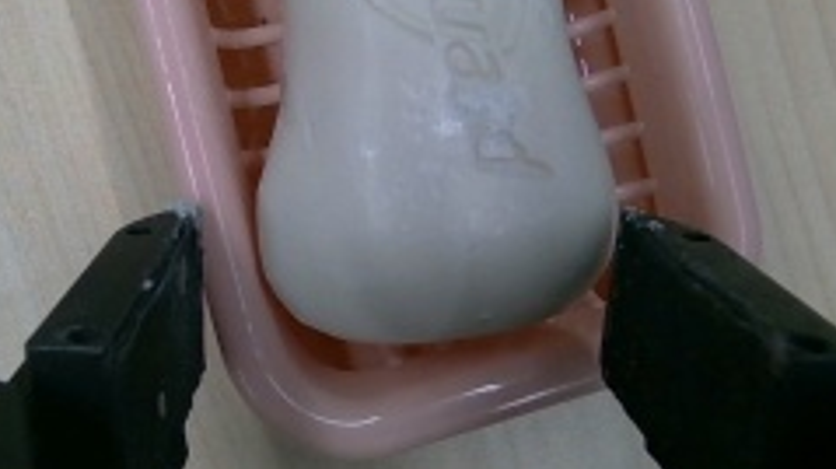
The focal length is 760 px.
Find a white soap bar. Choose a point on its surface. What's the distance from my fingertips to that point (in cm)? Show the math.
Where the fingertips would meet: pixel (391, 250), depth: about 11.2 cm
White soap bar: pixel (438, 194), depth: about 9.7 cm
Forward = object depth - fingertip depth = 9.7 - 11.2 = -1.5 cm
Right of the fingertips: about 0.5 cm
Down from the fingertips: about -0.8 cm
Straight-line distance = sqrt(forward^2 + right^2 + down^2) = sqrt((-1.5)^2 + 0.5^2 + (-0.8)^2) = 1.8 cm
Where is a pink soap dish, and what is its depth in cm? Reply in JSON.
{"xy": [365, 400], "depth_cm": 10.9}
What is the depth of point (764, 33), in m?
0.16
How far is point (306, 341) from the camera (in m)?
0.11
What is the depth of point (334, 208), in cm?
9.8
